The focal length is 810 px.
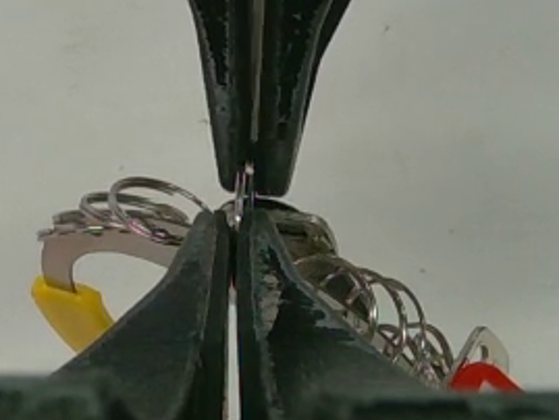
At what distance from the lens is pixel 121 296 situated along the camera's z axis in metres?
0.41

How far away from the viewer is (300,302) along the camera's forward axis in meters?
0.10

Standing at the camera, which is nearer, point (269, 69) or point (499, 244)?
point (269, 69)

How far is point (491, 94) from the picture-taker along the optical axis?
37.5 cm

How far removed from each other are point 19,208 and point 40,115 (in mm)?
85

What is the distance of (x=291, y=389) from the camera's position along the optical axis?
0.07 m

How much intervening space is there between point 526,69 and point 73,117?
290 mm

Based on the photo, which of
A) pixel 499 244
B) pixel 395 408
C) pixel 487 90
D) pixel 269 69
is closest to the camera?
pixel 395 408

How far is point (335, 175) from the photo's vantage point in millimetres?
388

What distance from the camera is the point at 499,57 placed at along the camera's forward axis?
38.6cm

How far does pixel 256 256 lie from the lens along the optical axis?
118 millimetres

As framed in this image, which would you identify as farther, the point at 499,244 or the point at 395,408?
the point at 499,244

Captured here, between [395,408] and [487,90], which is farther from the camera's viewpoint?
[487,90]

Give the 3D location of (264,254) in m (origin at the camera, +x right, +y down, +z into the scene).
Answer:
(-0.002, 0.006, 0.119)

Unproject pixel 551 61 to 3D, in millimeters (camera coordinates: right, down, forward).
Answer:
(125, -68, 371)

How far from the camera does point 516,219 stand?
0.33m

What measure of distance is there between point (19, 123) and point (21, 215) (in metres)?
0.09

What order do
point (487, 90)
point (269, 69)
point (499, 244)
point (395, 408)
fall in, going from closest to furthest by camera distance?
point (395, 408), point (269, 69), point (499, 244), point (487, 90)

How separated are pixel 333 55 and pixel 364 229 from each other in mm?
124

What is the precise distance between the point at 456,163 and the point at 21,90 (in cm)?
34.8

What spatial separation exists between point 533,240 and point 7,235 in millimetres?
302

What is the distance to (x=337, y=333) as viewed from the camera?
0.09m

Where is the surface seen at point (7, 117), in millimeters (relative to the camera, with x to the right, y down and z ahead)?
(-192, -65, 562)
